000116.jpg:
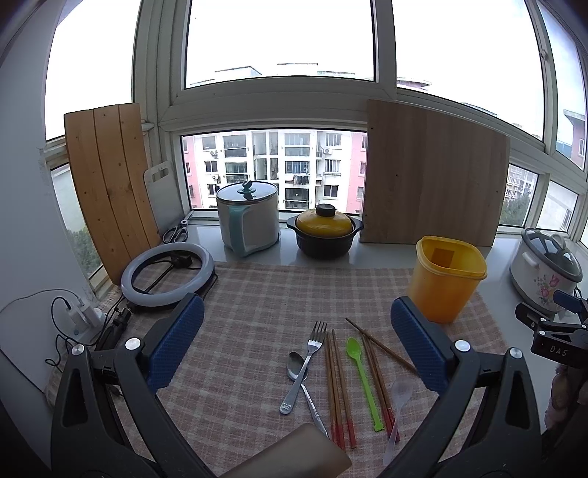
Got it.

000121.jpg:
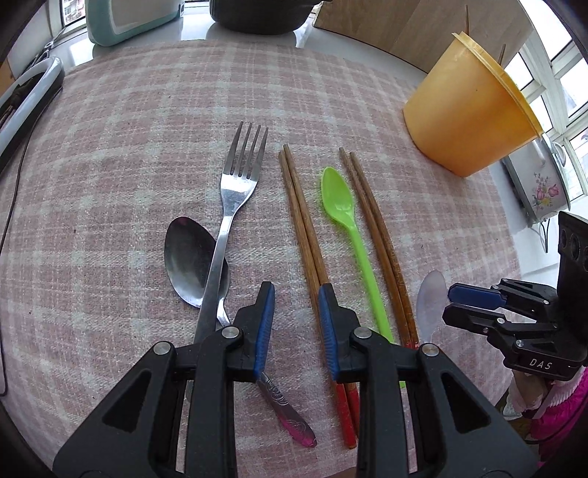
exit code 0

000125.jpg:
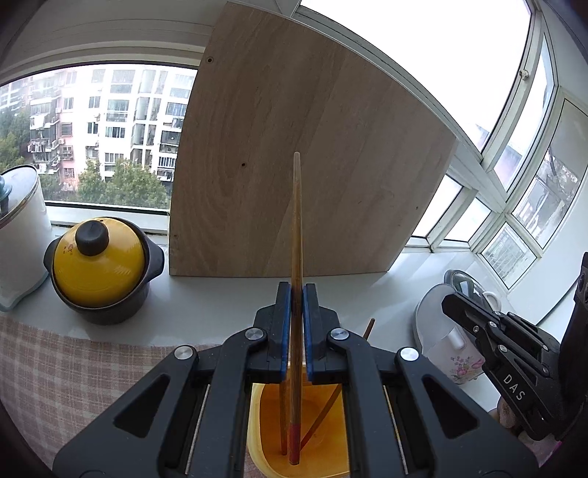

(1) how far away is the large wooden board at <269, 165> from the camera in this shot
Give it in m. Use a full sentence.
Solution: Seen from the camera, the large wooden board at <269, 165> lies at a depth of 0.299 meters.
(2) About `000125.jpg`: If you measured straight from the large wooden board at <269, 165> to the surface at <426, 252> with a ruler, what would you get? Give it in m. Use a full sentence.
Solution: The real-world distance between the large wooden board at <269, 165> and the surface at <426, 252> is approximately 0.806 meters.
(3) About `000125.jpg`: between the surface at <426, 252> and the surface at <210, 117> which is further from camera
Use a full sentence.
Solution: In terms of distance to the camera, between the surface at <426, 252> and the surface at <210, 117> the larger belongs to the surface at <426, 252>.
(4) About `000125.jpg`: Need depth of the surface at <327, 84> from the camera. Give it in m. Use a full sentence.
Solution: The camera sees the surface at <327, 84> at a depth of 0.254 meters.
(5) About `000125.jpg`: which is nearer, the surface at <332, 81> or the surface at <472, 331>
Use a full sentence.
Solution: Of the surface at <332, 81> and the surface at <472, 331>, the one in front from the camera's view is the surface at <472, 331>.
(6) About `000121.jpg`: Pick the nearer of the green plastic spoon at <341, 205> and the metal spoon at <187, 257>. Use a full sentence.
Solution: In the comparison between the green plastic spoon at <341, 205> and the metal spoon at <187, 257>, the closer to the camera is the metal spoon.
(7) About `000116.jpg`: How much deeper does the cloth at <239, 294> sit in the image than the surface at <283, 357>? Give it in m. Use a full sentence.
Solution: With the surface at <283, 357> set to zero depth, the cloth at <239, 294> sits at 0.129 meters.
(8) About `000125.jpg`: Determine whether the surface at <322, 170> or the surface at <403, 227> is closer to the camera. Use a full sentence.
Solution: Between the surface at <322, 170> and the surface at <403, 227>, the one more in the foreground is the surface at <322, 170>.
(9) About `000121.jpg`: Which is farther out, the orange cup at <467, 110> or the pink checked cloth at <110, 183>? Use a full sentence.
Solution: Ranking the orange cup at <467, 110> and the pink checked cloth at <110, 183> by depth, the farther comes out as the orange cup.
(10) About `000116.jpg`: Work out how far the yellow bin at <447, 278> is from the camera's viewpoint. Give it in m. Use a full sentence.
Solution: Seen from the camera, the yellow bin at <447, 278> lies at a depth of 0.309 meters.
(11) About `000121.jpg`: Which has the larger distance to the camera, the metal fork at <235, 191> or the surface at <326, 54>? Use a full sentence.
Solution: Out of the metal fork at <235, 191> and the surface at <326, 54>, the one further from the camera is the surface at <326, 54>.
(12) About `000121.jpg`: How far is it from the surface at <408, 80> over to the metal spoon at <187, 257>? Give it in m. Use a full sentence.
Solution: In the real scene, the surface at <408, 80> and the metal spoon at <187, 257> are separated by 0.435 meters, point to point.
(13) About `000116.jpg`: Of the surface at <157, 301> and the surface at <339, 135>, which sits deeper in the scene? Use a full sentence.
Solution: Of the pair the surface at <157, 301> and the surface at <339, 135>, the one farther out is the surface at <339, 135>.
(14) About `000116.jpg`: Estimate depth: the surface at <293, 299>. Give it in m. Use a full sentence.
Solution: From where the picture was taken, the surface at <293, 299> is about 0.454 meters away.
